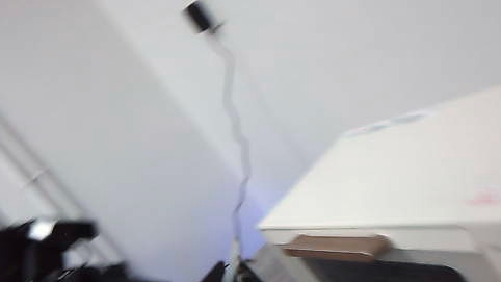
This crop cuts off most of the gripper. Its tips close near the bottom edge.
Could you estimate how far the oven at pixel (433,246) is from the fingertips of the gripper (mm)? Number only.
=> 269
